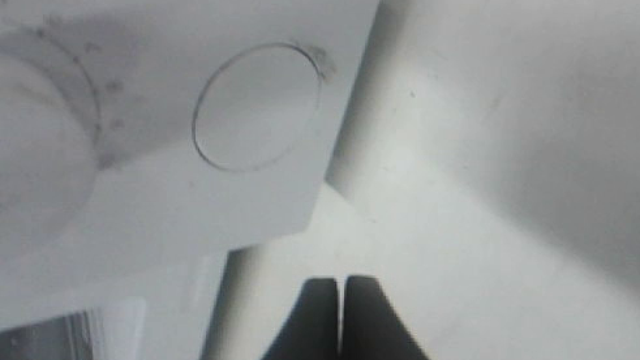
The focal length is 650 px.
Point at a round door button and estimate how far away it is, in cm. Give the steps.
Position in the image: (260, 102)
Opposite edges: (205, 158), (307, 57)
Size in the image = √((307 - 205)² + (158 - 57)²) = 144 px
Real size ≈ 3.4 cm
Depth = focal length · real size / size in the image = 650 · 3.4 / 144 = 15.3 cm
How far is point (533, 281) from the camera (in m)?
0.152
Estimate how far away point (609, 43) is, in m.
0.132
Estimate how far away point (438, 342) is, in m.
0.178
